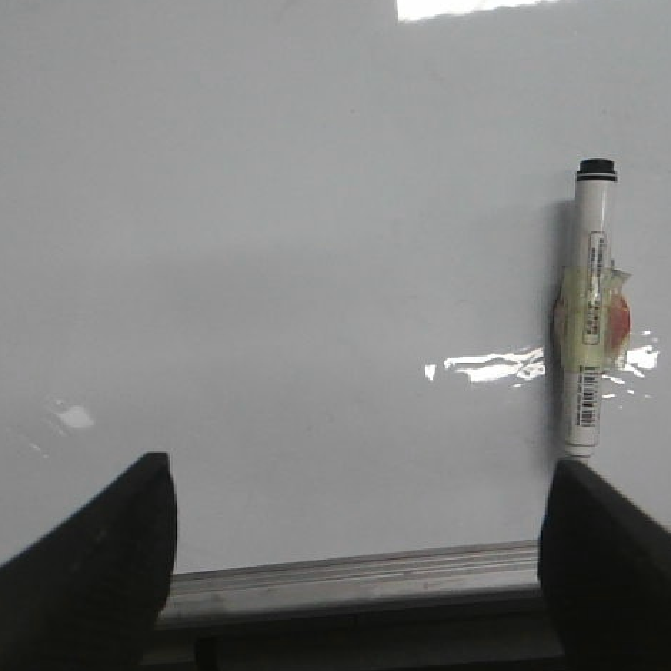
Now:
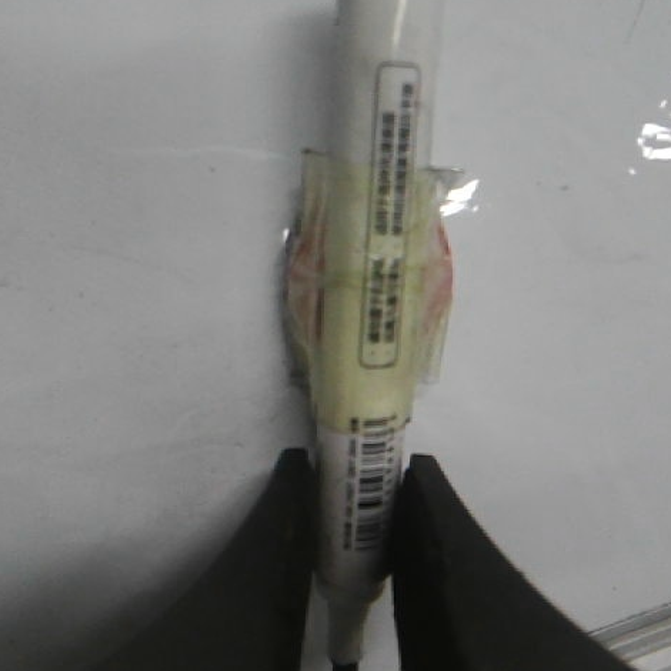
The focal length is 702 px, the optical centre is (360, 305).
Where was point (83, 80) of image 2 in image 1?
[485, 229]
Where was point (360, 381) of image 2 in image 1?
[583, 350]
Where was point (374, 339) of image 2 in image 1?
[589, 333]
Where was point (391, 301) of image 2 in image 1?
[596, 318]
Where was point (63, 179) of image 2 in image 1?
[471, 264]
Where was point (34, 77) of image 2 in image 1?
[469, 227]
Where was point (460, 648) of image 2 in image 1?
on the gripper
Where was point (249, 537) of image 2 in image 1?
on the gripper
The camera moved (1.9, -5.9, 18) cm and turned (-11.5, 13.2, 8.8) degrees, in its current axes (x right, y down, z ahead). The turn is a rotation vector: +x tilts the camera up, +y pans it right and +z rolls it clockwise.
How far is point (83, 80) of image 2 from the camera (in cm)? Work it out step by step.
Match in image 1: (485, 229)
Lens distortion: small
Without the rotation = (485, 229) rotated by (11.5, -13.2, -8.8) degrees = (299, 77)
Parallax in x = 299 − 83 = 216 px
Pixels from centre = 299 − 360 = -61 px
Depth = (focal length × move right − pixels from centre × move ahead) / parallax = (702 × 1.9 − (-61) × 18) / 216 = (1333.8 − (-1098)) / 216 = 2431.8 / 216 = 11.3 cm
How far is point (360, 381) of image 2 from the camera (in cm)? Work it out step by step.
Match in image 1: (583, 350)
Lens distortion: small
Without the rotation = (583, 350) rotated by (11.5, -13.2, -8.8) degrees = (409, 188)
Parallax in y = 188 − 381 = -193 px
Pixels from centre = 188 − 305 = -117 px
Depth = (focal length × move down − pixels from centre × move ahead) / parallax = (702 × (-5.9) − (-117) × 18) / (-193) = (-4141.8 − (-2106)) / (-193) = -2035.8 / (-193) = 10.5 cm
